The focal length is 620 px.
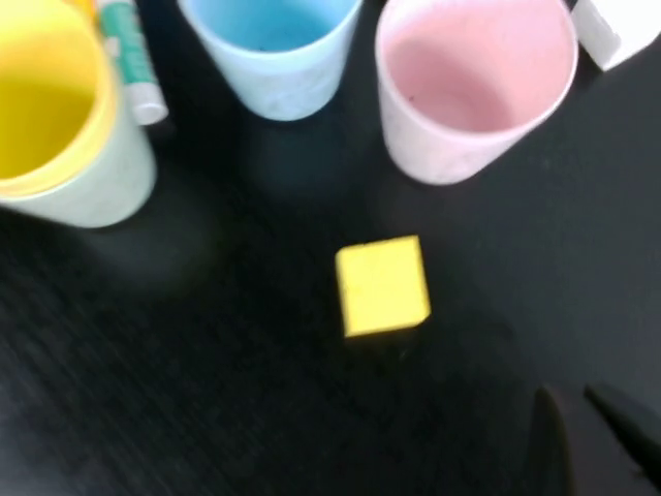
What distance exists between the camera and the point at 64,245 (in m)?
0.306

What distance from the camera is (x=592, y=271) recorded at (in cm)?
29.4

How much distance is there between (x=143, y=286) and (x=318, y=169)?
10.4 centimetres

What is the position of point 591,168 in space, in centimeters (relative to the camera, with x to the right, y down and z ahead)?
(13.2, -4.2, 30.9)

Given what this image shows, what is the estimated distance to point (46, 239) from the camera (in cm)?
30.7

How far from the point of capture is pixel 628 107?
0.320 meters

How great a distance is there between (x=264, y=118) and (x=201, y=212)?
0.196ft

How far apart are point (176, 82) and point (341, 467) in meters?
0.210

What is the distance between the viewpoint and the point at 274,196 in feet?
1.026

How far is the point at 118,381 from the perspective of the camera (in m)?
0.291

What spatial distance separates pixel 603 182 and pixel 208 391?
0.703ft

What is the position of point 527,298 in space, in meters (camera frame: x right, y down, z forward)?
(0.095, 0.020, 0.292)

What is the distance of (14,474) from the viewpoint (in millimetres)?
283

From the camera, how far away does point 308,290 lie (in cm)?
30.1

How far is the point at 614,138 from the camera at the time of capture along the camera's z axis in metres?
0.314

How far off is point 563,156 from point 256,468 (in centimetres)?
21.1

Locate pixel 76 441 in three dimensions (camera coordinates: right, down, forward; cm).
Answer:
(-11.1, 8.5, 28.6)

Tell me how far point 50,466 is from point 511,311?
22.2 centimetres
